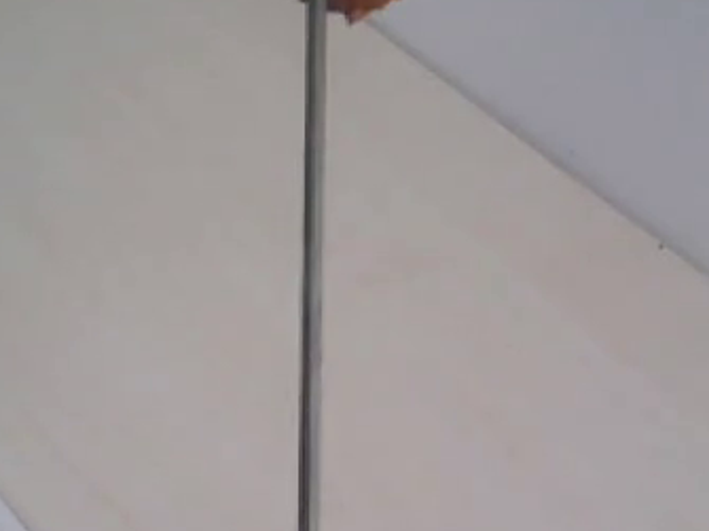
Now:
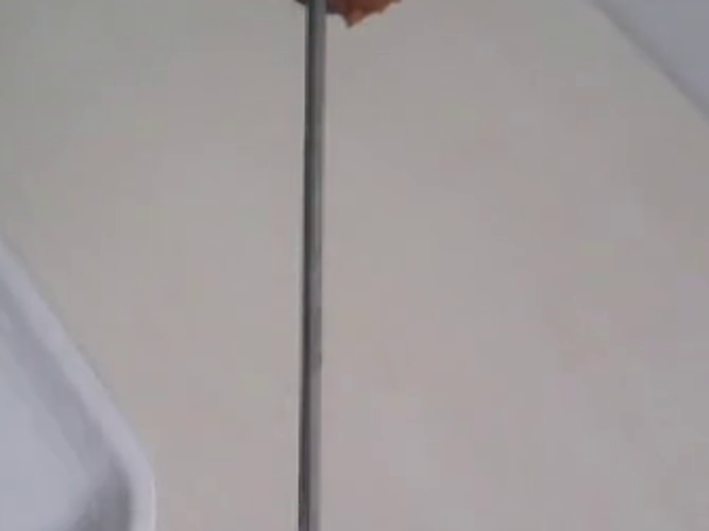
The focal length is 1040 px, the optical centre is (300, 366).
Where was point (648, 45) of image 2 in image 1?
[542, 150]
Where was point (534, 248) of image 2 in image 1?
[460, 360]
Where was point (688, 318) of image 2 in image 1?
[618, 406]
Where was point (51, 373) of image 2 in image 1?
out of view
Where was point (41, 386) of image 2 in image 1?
out of view
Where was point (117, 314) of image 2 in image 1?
[61, 486]
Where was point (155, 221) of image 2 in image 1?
[89, 388]
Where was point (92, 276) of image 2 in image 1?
[33, 452]
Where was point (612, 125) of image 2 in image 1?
[519, 231]
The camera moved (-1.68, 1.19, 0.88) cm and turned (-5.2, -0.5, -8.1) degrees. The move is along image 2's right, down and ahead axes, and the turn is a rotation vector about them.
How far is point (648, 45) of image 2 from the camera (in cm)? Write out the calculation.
In image 1: (542, 150)
Lens distortion: small
Without the rotation = (542, 150) rotated by (5.2, 0.5, 8.1) degrees = (592, 87)
Disparity in x = 592 - 648 = -56 px
Pixels from centre = 592 - 300 = 292 px
Depth = (focal length × move right - pixels from centre × move ahead) / disparity = (1040 × (-1.68) - 292 × 0.88) / (-56) = (-1747.2 - 256.96) / (-56) = -2004.16 / (-56) = 35.8 cm
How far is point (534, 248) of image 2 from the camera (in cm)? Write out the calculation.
In image 1: (460, 360)
Lens distortion: small
Without the rotation = (460, 360) rotated by (5.2, 0.5, 8.1) degrees = (476, 289)
Disparity in x = 476 - 534 = -58 px
Pixels from centre = 476 - 300 = 176 px
Depth = (focal length × move right - pixels from centre × move ahead) / disparity = (1040 × (-1.68) - 176 × 0.88) / (-58) = (-1747.2 - 154.88) / (-58) = -1902.08 / (-58) = 32.8 cm
